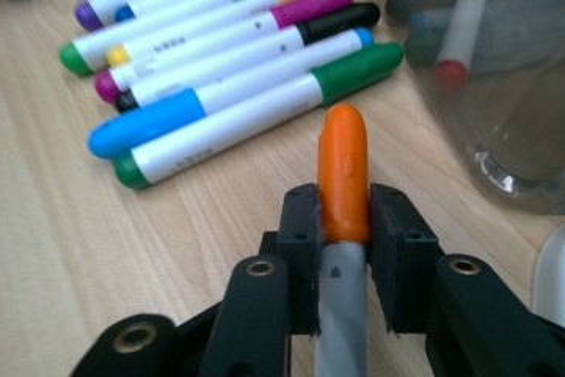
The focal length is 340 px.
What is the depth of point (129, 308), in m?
0.116
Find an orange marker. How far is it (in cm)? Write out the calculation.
Position in the image: (342, 168)
Endpoints: (317, 173), (368, 173)
Size in pixels = 368 - 317 = 51 px
Physical size ≈ 1.6 cm
Depth = focal length × physical size / size in pixels = 340 × 1.6 / 51 = 10.7 cm
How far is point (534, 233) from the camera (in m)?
0.128
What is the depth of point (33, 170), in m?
0.144
